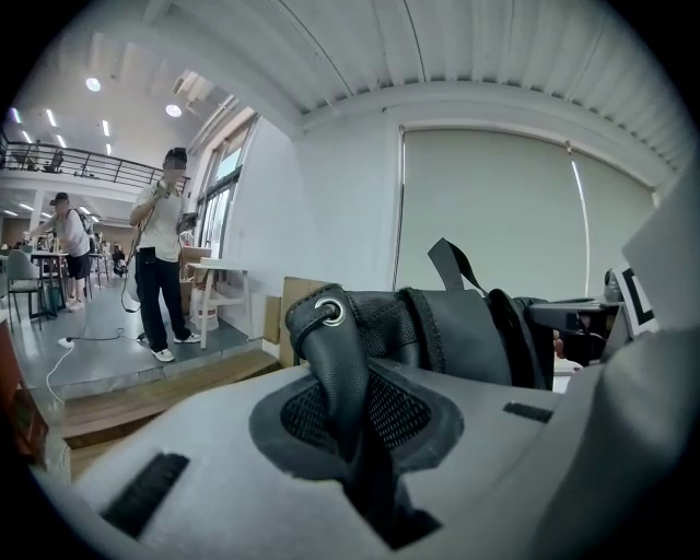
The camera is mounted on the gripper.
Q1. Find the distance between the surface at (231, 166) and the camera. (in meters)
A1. approximately 2.849 m

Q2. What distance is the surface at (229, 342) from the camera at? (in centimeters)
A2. approximately 136.6 cm

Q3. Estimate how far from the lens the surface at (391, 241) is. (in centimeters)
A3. approximately 114.2 cm

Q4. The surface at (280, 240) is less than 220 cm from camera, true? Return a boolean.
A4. true

